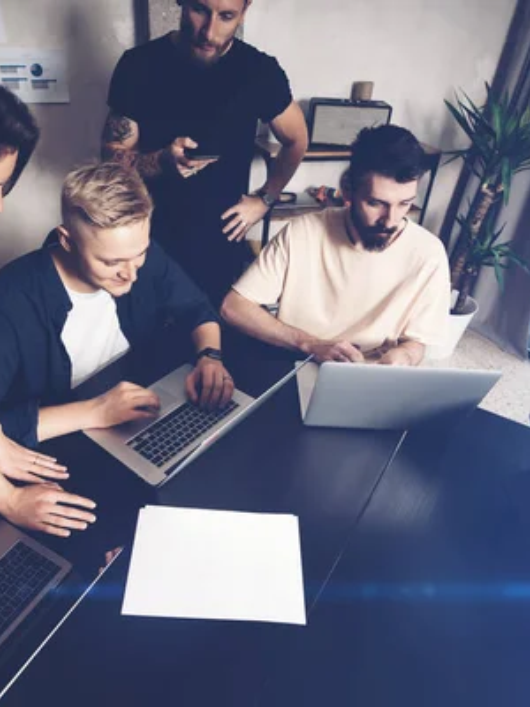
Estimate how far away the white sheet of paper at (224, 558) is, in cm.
90.9
